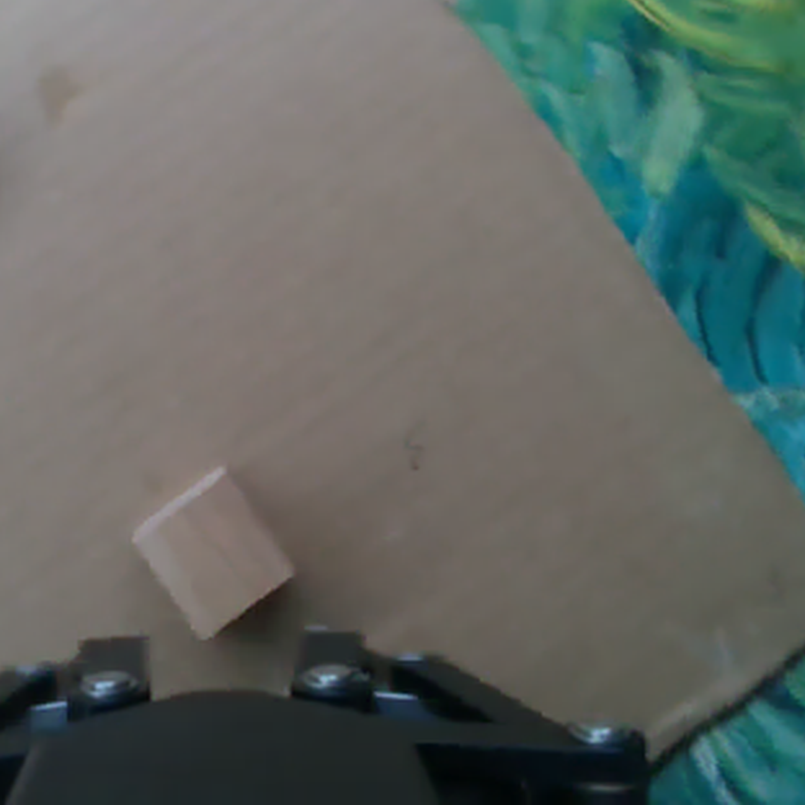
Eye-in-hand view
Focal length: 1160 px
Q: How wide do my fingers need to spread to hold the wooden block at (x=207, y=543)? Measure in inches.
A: About 1.1 in.
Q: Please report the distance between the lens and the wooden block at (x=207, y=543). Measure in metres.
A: About 0.285 m.
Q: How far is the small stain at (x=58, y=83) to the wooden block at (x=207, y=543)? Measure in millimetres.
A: About 130 mm.
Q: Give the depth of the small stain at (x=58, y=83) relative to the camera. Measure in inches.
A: About 12.5 in.
